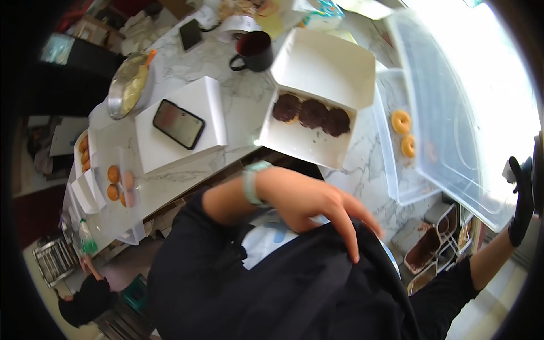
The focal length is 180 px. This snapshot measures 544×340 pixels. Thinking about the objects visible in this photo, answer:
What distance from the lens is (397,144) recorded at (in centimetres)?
39.7

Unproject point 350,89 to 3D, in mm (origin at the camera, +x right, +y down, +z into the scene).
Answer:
(162, -192, 338)

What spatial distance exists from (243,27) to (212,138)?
1.058 ft

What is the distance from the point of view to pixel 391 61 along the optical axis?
1.218 feet

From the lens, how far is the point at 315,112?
382 mm

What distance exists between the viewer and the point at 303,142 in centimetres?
39.8

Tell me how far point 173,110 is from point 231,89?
0.536ft

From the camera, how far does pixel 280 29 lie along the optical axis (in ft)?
1.283

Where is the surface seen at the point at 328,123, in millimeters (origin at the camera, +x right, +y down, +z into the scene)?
(113, -117, 371)

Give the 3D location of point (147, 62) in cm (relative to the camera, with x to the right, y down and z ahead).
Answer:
(-37.5, -32.2, 31.1)

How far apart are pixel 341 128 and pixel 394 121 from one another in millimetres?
171

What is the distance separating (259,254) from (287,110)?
0.309m

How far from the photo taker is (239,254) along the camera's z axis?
0.193 metres

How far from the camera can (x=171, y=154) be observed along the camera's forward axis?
380 mm

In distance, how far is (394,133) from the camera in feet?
1.286

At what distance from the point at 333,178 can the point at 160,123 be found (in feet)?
1.566

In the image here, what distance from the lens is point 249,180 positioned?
8.52 inches

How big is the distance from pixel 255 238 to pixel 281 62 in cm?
33.6
